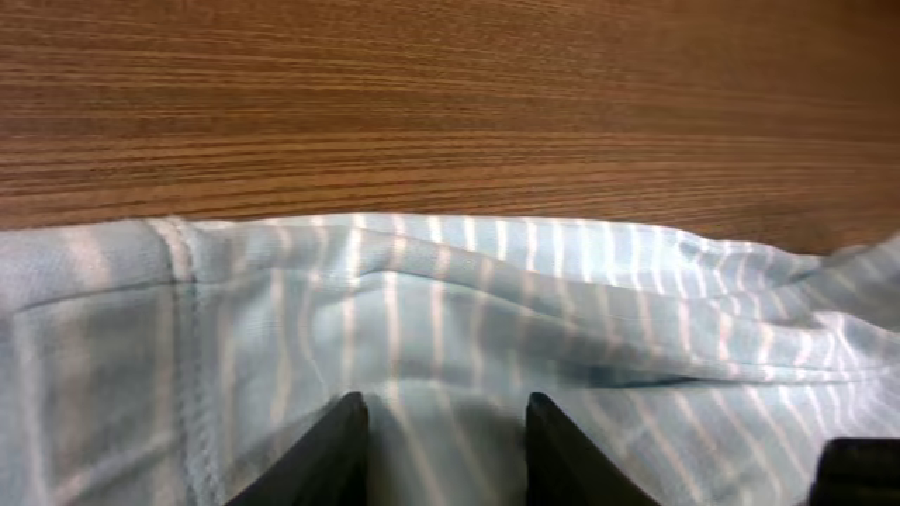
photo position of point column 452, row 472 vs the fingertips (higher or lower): lower
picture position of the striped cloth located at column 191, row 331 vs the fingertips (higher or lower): higher
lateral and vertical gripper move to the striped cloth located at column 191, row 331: left by 5.0 centimeters, up by 2.0 centimeters
